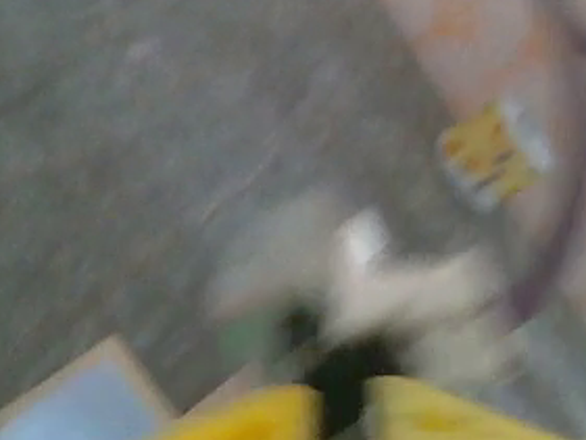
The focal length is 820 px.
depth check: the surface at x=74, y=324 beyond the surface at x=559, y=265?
no
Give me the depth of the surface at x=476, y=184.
That's 64.0 centimeters.
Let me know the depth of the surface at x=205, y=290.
I'd say 38.4 centimeters.
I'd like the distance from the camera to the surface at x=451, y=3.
75.4 centimeters from the camera.
